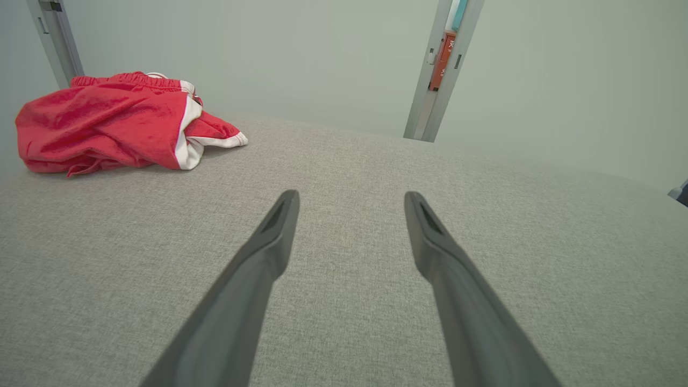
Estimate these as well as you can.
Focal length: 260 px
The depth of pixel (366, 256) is 23.3 cm.
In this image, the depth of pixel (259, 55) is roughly 69.1 cm.
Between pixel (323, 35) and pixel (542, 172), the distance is 57.6 cm.
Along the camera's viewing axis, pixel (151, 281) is 19.3 cm out.
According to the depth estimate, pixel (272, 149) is 36.5 cm from the camera.
